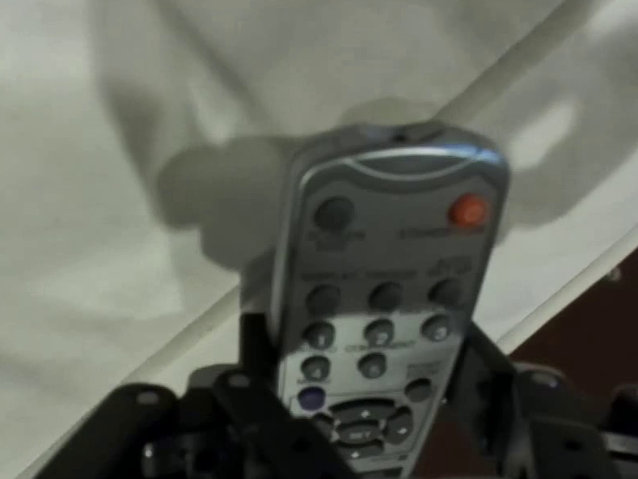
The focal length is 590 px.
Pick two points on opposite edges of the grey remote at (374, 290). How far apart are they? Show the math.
Actual span ~ 5.1 cm
Endpoints: (274, 261), (471, 319)
Span in pixels = sqrt((471 - 274)**2 + (319 - 261)**2) = 205 px
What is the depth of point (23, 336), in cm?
19.5
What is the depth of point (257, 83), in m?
0.161
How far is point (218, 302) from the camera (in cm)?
18.8
